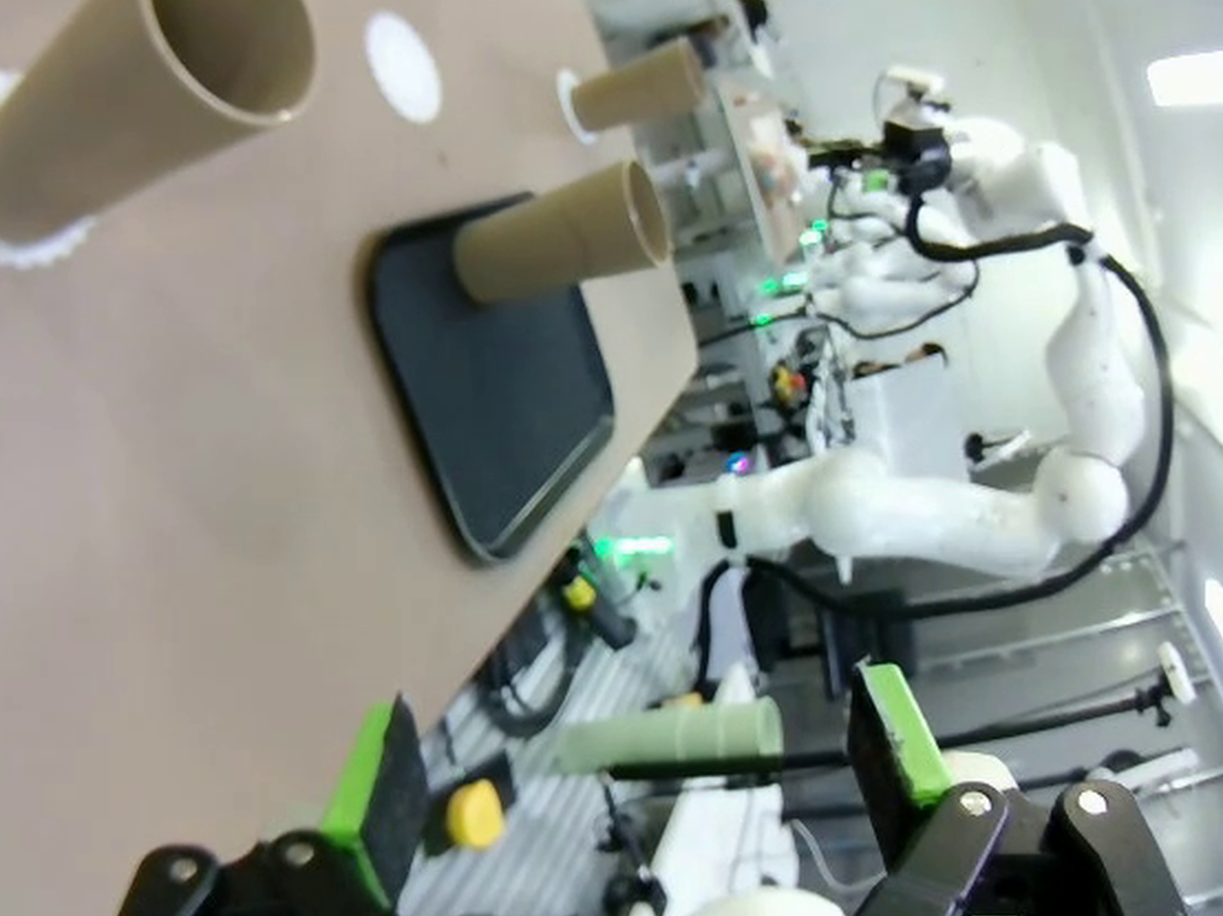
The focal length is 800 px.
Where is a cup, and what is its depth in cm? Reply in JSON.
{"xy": [601, 224], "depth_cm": 56.2}
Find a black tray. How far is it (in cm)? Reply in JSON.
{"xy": [504, 382], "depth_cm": 66.0}
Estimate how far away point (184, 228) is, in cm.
38.6
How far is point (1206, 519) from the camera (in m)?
3.068
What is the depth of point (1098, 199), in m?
3.742
